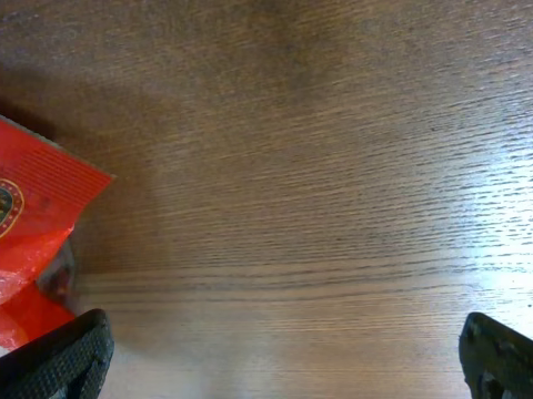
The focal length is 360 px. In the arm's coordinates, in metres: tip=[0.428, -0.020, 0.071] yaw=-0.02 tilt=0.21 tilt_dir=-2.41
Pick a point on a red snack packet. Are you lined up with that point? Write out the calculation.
Red snack packet: at (14, 192)
Spot straight below the gripper: (313, 182)
Offset right in the image ~ -0.124 m
Offset up in the image ~ 0.000 m
Image right, in the arm's axes = (cos(yaw), sin(yaw)) = (cos(-0.02), sin(-0.02)) = (1.000, -0.020)
Image up, in the arm's axes = (-sin(yaw), cos(yaw)) = (0.020, 1.000)
Move = offset right * image right + offset up * image up = -0.124 * (1.000, -0.020) + 0.000 * (0.020, 1.000) = (-0.124, 0.002) m
Target = tip + move = (0.428, -0.020) + (-0.124, 0.002) = (0.304, -0.018) m
Length of the move = sqrt((-0.124)**2 + 0.002**2) = 0.124 m
Lined up (within 0.02 m)? 0.124 >= 0.02, so no
